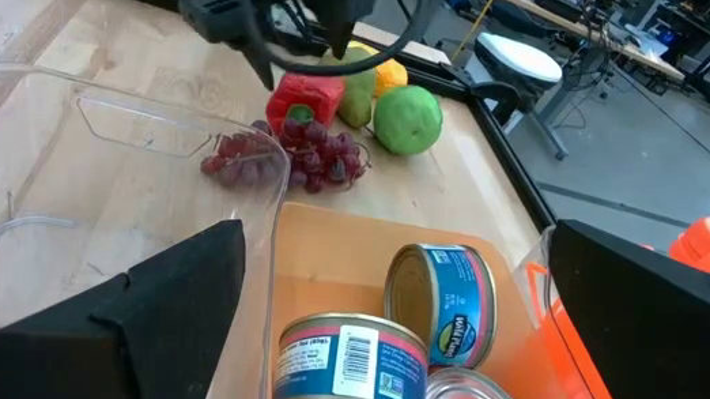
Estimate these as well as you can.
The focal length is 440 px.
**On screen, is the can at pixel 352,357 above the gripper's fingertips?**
No

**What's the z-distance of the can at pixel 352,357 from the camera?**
20.6 centimetres

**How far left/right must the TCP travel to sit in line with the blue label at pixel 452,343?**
Right: 4.8 centimetres

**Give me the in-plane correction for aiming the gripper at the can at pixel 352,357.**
Left: 1.1 centimetres / down: 10.4 centimetres

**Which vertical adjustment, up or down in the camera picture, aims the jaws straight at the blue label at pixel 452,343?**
Down

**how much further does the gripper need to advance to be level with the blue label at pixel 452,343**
11.4 centimetres

